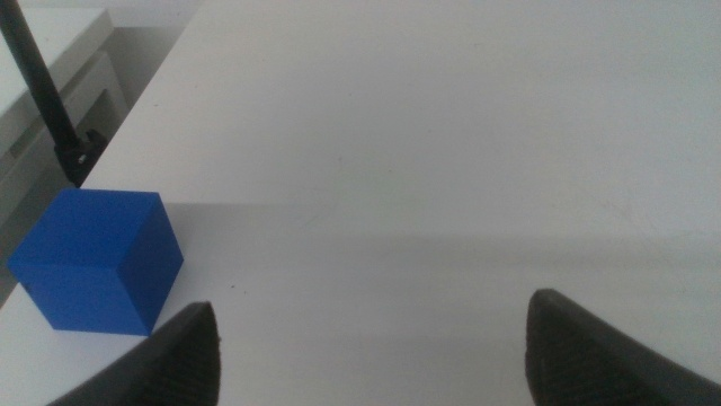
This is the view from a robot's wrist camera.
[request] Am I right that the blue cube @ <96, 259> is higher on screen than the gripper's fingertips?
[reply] Yes.
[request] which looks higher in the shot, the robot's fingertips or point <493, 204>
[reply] Point <493, 204> is higher in the shot.
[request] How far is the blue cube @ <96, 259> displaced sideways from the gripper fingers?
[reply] The TCP must translate sideways to align with the blue cube @ <96, 259>, by 11.4 centimetres left.
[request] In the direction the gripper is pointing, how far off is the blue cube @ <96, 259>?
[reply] Only counting the approach direction, the blue cube @ <96, 259> is forward of the fingertip plane by 9.0 centimetres.
